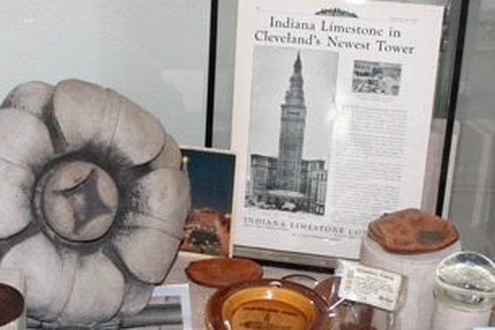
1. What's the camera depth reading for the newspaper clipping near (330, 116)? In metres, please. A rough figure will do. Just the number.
1.5
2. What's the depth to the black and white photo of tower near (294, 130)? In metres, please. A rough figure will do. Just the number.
1.5
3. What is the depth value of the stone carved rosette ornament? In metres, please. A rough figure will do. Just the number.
1.4
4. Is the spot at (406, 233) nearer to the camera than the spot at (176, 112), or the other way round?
spot at (406, 233)
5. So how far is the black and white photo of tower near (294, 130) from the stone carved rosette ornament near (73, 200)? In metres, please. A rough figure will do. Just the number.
0.3
